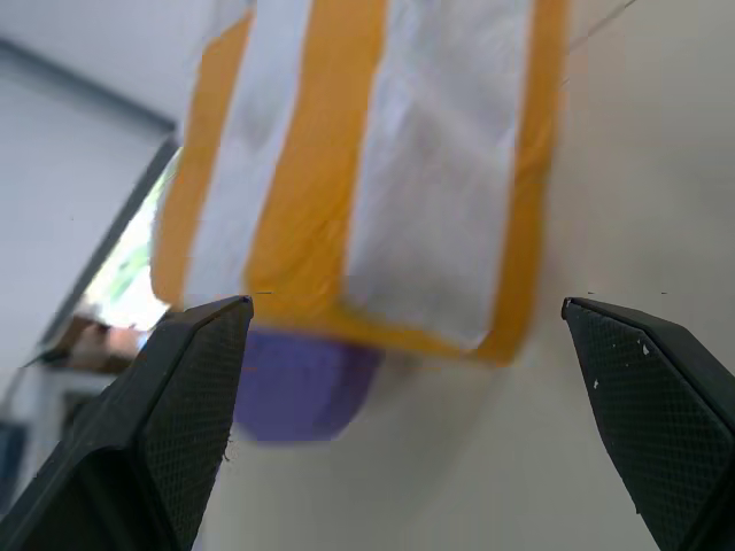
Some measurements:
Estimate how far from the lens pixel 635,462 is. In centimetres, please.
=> Approximately 7.5 cm
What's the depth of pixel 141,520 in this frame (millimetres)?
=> Approximately 59 mm
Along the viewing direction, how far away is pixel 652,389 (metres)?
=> Approximately 0.071 m
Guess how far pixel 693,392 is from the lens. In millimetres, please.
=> Approximately 63 mm
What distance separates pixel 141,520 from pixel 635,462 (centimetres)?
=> Approximately 7.6 cm
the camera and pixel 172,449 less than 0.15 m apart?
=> Yes
